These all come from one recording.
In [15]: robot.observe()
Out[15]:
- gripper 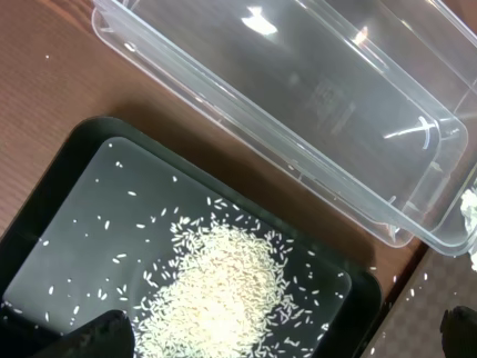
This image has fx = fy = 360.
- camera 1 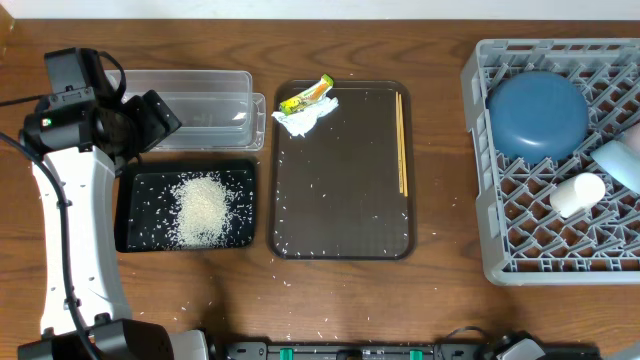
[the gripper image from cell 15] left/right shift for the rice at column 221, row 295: Left 5.3 cm.
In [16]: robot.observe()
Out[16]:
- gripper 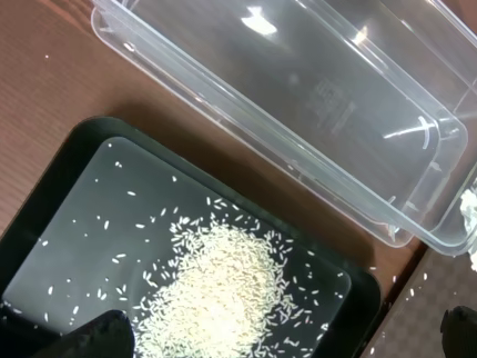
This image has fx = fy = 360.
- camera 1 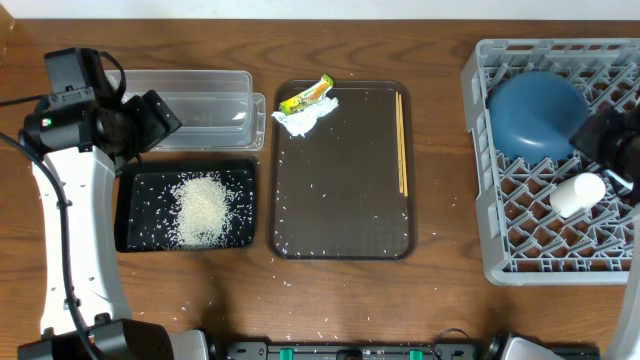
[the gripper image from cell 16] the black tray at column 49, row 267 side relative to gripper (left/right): Left.
